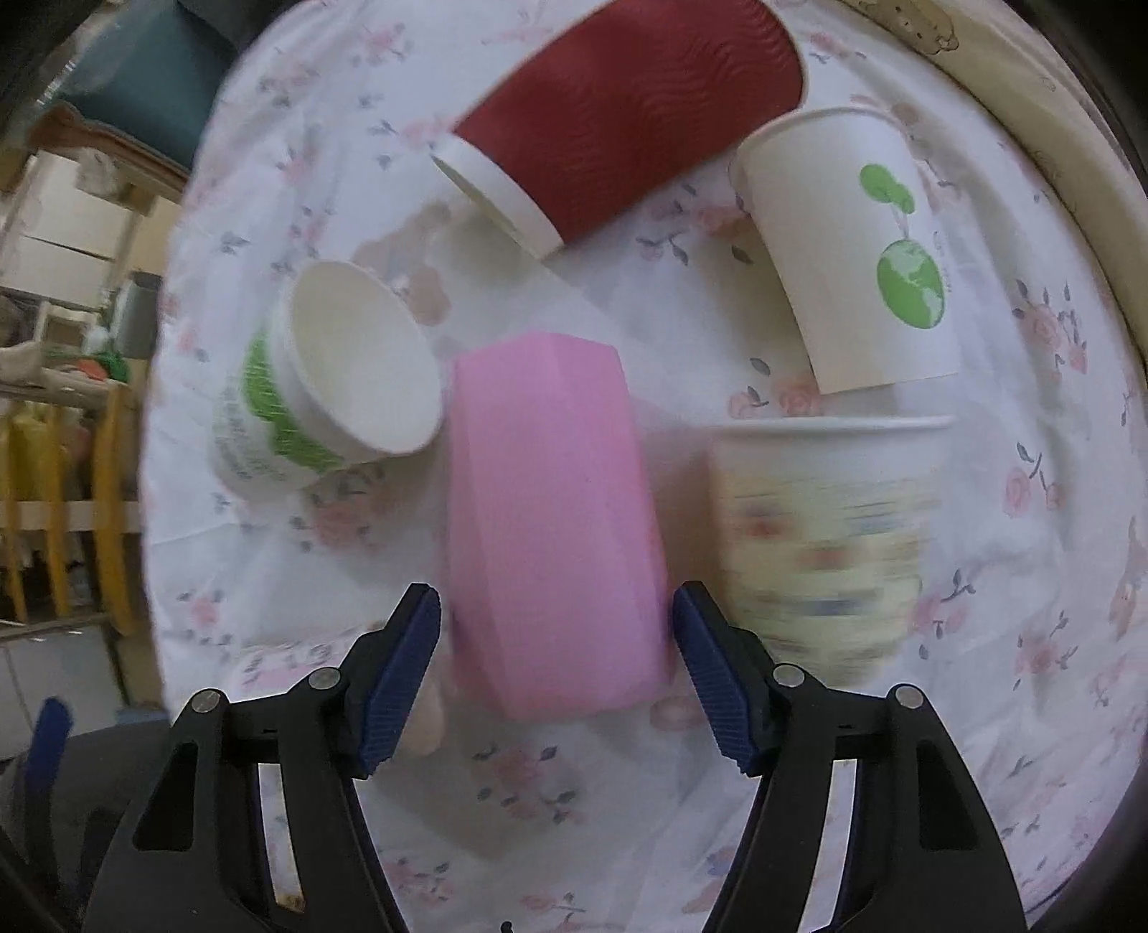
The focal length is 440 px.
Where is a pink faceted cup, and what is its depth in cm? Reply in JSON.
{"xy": [553, 517], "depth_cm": 10.0}
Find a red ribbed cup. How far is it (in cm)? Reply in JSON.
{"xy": [625, 108], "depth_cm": 10.1}
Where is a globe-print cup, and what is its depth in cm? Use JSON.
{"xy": [862, 245], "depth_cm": 8.4}
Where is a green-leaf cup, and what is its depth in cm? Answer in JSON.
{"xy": [323, 388], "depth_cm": 10.6}
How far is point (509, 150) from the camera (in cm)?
10.6
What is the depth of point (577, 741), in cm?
15.3
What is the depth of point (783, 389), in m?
0.136
